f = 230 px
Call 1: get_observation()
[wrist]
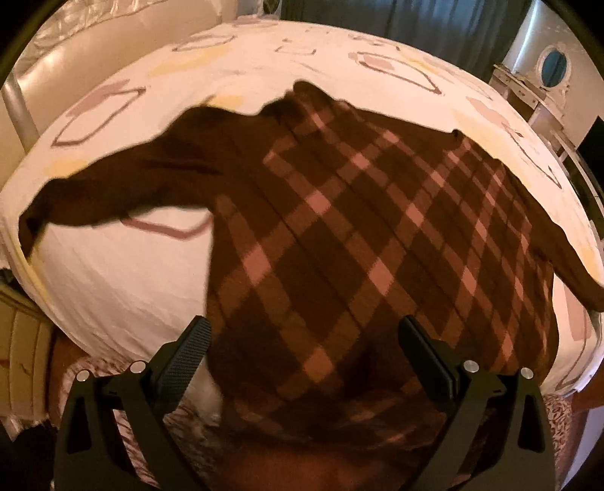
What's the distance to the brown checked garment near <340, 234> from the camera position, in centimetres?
About 16.6 centimeters.
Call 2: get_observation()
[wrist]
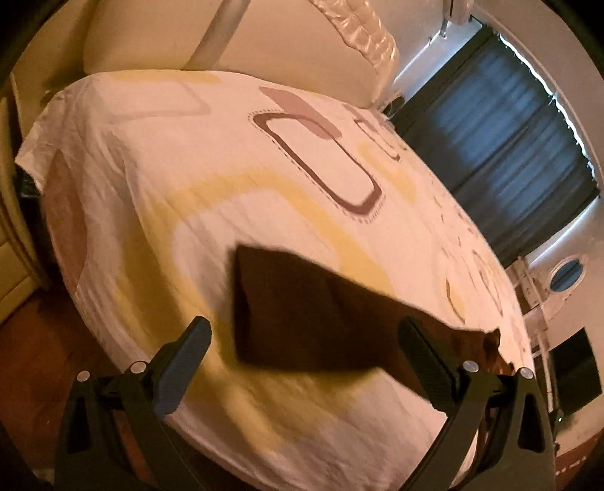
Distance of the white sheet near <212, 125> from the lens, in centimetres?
About 21.9 centimeters.
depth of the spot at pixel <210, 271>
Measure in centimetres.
About 13.9 centimeters.
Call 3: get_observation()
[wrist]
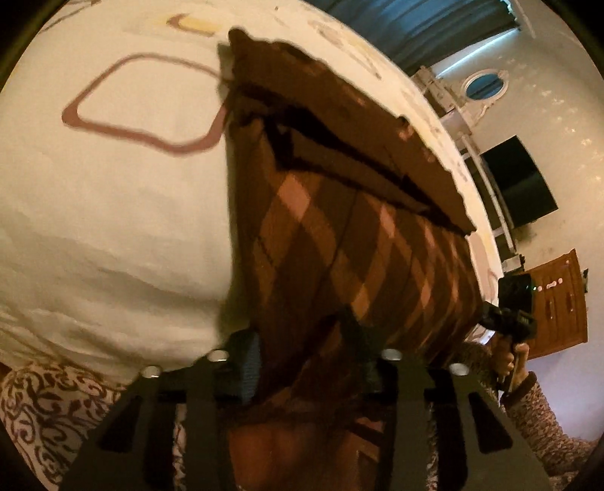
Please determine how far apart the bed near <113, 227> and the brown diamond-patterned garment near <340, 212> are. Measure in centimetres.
About 12.6 centimeters.
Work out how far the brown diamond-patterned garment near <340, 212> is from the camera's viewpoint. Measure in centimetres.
About 14.2 centimeters.
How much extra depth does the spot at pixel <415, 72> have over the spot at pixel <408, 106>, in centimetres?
About 170.7 centimeters.
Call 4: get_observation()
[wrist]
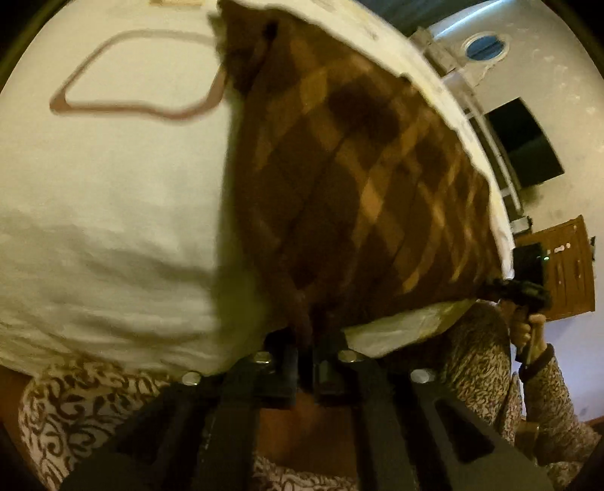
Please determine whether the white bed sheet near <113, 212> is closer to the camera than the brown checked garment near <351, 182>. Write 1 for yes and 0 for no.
1
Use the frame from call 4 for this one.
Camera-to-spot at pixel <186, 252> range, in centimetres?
About 8.1 centimeters.
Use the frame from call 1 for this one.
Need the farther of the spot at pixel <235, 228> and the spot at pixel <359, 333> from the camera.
The spot at pixel <235, 228>.
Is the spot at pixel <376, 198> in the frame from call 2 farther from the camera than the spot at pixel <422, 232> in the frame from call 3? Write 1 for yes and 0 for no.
1
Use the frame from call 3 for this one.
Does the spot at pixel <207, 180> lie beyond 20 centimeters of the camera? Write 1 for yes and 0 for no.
0
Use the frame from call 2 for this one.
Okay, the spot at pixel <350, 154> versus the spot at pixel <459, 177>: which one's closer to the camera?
The spot at pixel <350, 154>.
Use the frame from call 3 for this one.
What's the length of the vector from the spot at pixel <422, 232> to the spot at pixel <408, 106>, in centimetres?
About 56.4 centimeters.
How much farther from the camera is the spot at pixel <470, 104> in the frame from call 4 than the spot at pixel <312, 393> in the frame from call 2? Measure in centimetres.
133.7 centimeters.
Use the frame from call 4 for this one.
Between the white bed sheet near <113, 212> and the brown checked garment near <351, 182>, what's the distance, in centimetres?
About 11.6 centimeters.
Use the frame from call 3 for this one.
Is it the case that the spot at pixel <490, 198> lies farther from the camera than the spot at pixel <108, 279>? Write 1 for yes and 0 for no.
1
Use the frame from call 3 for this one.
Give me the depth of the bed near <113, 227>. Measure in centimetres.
About 7.4 centimeters.
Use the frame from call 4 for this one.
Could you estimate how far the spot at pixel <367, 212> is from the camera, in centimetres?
About 12.3 centimeters.
